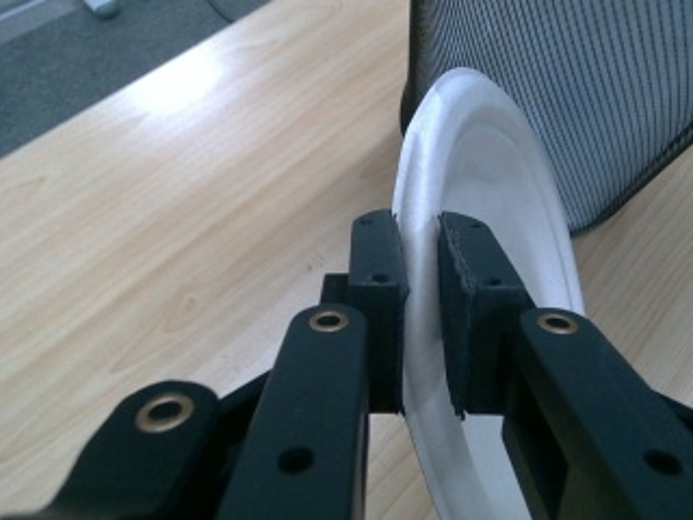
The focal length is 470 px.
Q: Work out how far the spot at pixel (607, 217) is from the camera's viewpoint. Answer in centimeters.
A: Approximately 33.3 centimeters.
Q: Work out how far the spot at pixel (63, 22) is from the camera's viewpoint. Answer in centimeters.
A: Approximately 137.1 centimeters.
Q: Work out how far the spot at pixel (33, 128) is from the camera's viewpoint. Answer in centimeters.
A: Approximately 120.8 centimeters.
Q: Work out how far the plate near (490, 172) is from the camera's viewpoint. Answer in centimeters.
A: Approximately 18.6 centimeters.
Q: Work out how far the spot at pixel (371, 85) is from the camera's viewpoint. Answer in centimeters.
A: Approximately 41.7 centimeters.
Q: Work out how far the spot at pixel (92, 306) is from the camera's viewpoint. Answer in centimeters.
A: Approximately 33.5 centimeters.
